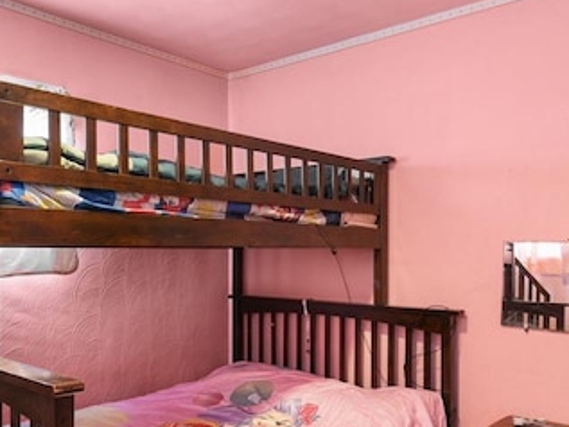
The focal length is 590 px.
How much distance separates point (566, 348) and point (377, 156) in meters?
1.30

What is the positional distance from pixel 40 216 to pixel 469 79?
2141mm

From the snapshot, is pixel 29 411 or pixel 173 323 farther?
pixel 173 323

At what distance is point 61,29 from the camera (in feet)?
9.80

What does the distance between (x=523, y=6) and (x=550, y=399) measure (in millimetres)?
1766

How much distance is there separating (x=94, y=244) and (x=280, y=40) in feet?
6.54

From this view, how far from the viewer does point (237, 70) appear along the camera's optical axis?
389cm

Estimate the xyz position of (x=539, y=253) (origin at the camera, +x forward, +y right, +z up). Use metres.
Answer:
(2.67, 1.13, -0.18)

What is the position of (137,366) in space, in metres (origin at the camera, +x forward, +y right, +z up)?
(3.21, -0.83, -0.86)

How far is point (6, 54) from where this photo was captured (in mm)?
2757

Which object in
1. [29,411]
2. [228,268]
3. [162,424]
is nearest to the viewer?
[29,411]

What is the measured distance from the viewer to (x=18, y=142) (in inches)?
63.4

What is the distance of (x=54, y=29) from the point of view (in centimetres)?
295

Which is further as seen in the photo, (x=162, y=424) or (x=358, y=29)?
(x=358, y=29)

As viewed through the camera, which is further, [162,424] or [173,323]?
[173,323]

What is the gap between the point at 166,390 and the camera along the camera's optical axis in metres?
3.16

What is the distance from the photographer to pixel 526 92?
2.77 meters

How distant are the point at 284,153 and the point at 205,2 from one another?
35.1 inches

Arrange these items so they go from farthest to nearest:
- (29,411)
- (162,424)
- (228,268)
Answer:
(228,268), (162,424), (29,411)

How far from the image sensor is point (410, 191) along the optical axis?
3.12 meters

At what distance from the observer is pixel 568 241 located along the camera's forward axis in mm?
2603

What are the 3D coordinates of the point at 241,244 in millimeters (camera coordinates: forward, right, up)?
(2236, -166, -122)

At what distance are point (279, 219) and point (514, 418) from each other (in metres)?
1.36
